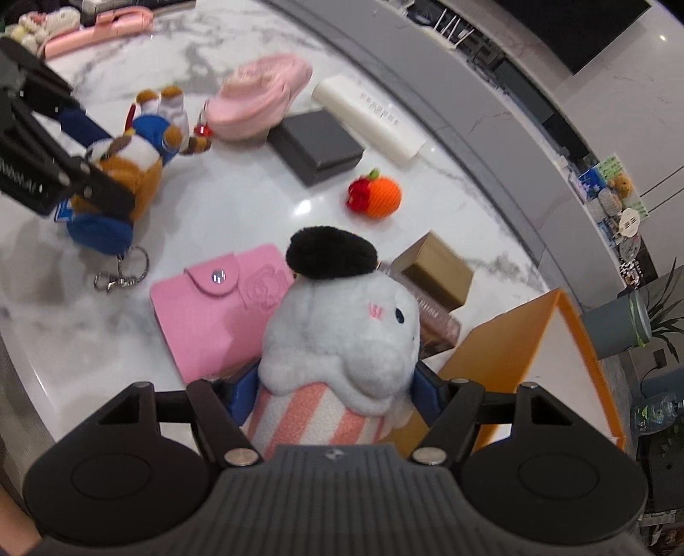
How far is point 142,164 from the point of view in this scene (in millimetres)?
143

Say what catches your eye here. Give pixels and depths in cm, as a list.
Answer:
- clasp (122,271): 19.2 cm
- white plush (342,337): 8.7 cm
- pink snap wallet (213,308): 20.1 cm

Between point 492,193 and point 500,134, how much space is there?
0.302 meters

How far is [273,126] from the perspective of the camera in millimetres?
255

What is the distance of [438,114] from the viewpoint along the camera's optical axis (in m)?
1.391

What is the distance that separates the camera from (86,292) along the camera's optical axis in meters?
0.174

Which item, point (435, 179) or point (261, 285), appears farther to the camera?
point (435, 179)

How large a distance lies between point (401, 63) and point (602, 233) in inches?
52.77

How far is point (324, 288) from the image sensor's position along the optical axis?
0.311 feet

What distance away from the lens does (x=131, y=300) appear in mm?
190

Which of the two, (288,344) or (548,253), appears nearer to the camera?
(288,344)

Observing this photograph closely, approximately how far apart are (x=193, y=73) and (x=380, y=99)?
283 mm

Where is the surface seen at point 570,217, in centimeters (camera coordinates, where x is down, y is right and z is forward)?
(-33.5, 111.2, 120.8)

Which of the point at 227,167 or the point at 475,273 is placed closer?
the point at 227,167

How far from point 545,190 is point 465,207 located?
1.210 m

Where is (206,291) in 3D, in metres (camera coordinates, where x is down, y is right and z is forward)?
(0.002, -0.087, 0.200)

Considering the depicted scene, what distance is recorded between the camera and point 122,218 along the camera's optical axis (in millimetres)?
136

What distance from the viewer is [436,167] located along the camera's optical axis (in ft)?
1.367
